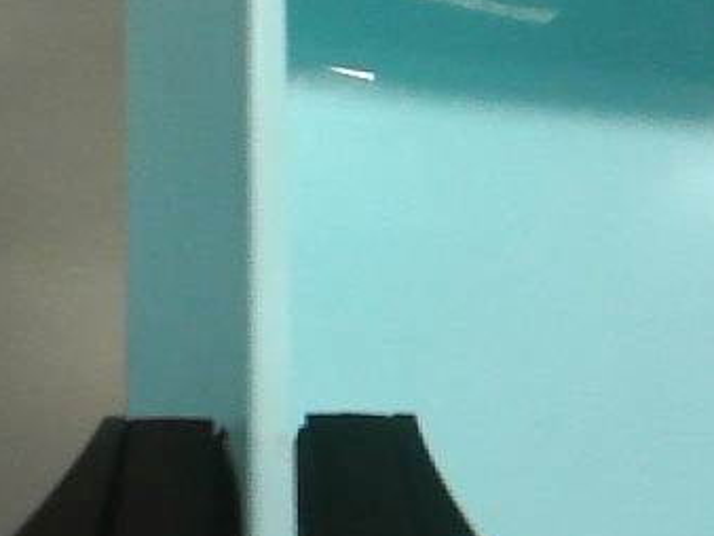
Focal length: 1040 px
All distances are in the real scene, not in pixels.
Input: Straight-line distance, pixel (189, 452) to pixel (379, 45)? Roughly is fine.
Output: ~5 inches
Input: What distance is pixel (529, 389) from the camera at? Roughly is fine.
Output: ~8 inches
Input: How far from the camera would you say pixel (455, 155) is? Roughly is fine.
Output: ~9 inches
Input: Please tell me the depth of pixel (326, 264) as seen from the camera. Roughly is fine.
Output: ~8 inches
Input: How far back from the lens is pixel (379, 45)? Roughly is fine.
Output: ~9 inches
